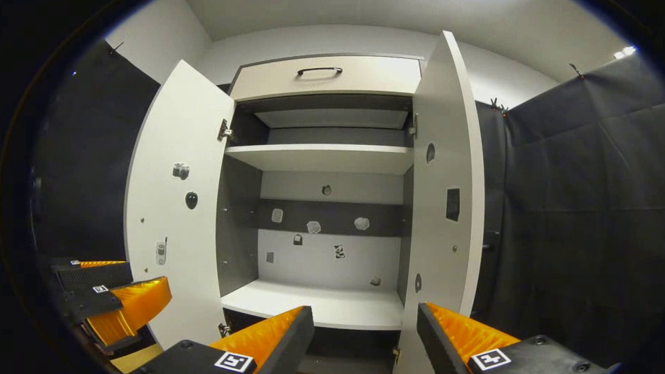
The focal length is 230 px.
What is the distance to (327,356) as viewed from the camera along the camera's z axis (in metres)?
0.478

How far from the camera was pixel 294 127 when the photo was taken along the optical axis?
2.574 ft

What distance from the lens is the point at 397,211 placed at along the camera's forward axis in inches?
28.57

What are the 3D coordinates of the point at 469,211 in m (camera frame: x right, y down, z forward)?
(0.131, 0.025, 0.185)

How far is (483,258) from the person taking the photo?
866mm

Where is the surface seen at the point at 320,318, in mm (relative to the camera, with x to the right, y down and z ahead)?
(-37, 346, 445)

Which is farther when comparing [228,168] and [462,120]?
[228,168]

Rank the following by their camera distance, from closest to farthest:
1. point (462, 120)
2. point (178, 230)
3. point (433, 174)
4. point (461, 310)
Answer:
point (461, 310)
point (462, 120)
point (433, 174)
point (178, 230)

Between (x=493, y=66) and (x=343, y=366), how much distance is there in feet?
6.949

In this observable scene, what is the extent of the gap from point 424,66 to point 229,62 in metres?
1.376

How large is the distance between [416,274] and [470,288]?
19.9 centimetres

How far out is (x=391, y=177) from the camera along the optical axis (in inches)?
29.61

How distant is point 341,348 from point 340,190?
60.0 centimetres

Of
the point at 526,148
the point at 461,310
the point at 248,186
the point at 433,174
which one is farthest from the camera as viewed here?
the point at 526,148

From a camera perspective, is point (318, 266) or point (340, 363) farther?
point (318, 266)

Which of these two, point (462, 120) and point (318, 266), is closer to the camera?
point (462, 120)

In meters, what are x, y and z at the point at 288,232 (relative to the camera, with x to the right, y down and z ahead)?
(-0.158, 0.178, 0.758)

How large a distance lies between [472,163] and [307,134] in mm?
672

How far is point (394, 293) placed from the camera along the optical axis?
639mm

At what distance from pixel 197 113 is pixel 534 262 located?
126.3 centimetres

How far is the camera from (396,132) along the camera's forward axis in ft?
2.450

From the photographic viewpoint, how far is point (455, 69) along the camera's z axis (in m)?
0.216

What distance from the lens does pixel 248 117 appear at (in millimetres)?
621
